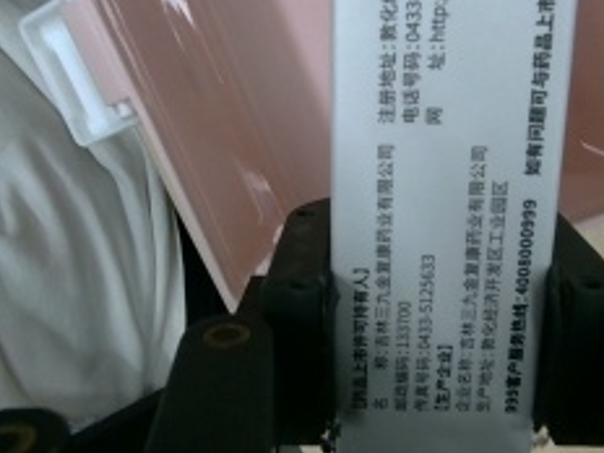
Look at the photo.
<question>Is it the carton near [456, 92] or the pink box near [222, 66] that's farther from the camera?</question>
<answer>The pink box</answer>
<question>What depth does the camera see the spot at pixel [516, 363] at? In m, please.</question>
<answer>0.079 m</answer>
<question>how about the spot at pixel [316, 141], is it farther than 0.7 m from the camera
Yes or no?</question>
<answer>No</answer>
